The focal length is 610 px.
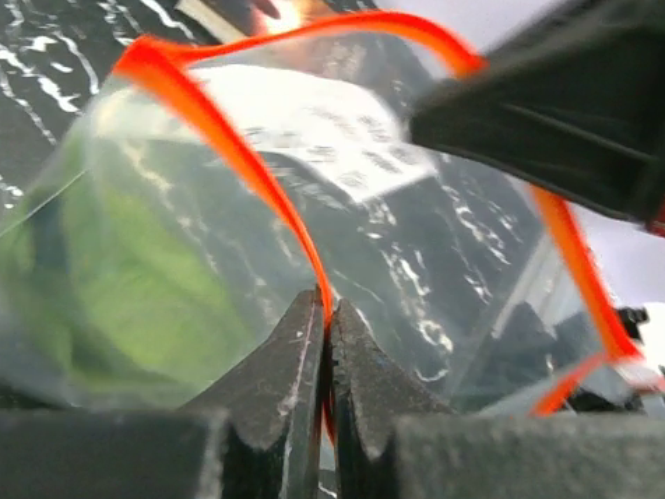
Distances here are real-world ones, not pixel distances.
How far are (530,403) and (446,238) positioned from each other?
0.179 m

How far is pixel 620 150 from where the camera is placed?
17.8 centimetres

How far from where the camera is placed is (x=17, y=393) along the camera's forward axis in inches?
12.48

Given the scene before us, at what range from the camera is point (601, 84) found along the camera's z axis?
17.0cm

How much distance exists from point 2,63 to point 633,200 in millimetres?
374

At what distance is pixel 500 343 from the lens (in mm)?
586

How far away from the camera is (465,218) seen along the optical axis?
0.642m

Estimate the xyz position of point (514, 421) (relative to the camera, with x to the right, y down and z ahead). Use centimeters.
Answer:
(1.0, 1.0, 3.4)

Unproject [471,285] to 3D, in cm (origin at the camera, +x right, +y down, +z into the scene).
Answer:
(13.8, 3.6, 60.1)

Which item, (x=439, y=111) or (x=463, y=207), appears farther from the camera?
(x=463, y=207)

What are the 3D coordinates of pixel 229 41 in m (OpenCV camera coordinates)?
(-0.087, -0.176, 0.504)

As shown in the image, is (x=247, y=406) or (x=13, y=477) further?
(x=247, y=406)

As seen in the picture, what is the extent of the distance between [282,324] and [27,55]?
360mm

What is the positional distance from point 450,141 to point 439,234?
15.97 inches

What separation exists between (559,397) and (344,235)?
224mm

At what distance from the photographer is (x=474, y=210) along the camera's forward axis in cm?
65.9

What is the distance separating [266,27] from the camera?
53.0 cm

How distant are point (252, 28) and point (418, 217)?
0.767 ft

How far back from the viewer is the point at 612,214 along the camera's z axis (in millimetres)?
190

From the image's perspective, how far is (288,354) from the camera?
103 millimetres

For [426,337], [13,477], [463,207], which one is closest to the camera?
[13,477]

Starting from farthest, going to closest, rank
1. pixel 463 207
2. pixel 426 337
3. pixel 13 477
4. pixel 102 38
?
1. pixel 463 207
2. pixel 426 337
3. pixel 102 38
4. pixel 13 477

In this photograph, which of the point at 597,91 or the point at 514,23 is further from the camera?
the point at 514,23
